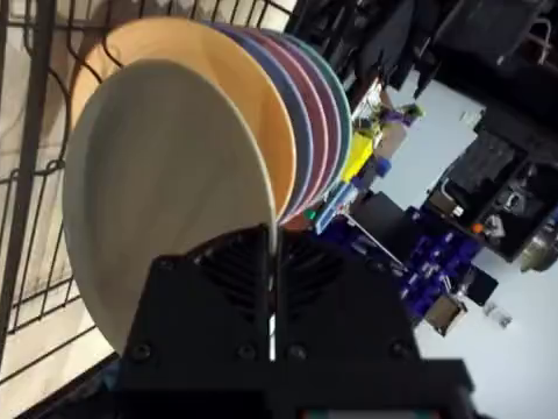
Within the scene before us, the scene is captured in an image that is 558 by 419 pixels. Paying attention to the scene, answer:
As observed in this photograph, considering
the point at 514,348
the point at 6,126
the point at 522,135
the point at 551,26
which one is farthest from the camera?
the point at 514,348

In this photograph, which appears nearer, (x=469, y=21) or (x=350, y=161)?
(x=350, y=161)

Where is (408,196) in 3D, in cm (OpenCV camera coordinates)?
(114.3, -11.9, 379.8)

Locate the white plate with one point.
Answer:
(169, 199)

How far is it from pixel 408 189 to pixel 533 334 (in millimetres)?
1666

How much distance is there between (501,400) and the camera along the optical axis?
13.209ft

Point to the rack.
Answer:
[0,233]

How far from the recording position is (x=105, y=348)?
0.657 meters

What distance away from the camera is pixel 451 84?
350.2 cm

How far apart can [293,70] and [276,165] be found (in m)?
0.070

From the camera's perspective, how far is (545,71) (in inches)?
127.67

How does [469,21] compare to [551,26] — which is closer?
[469,21]

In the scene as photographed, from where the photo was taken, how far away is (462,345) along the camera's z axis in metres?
4.064

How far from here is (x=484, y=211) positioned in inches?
140.07

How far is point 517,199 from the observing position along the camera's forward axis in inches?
139.41

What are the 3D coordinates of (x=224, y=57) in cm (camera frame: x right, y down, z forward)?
(-3.6, -10.0, 27.7)

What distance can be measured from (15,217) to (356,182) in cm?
215.1

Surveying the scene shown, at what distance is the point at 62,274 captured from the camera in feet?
1.444

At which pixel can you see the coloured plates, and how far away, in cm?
[309, 105], 30.5 cm

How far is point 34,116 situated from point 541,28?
148.77 inches
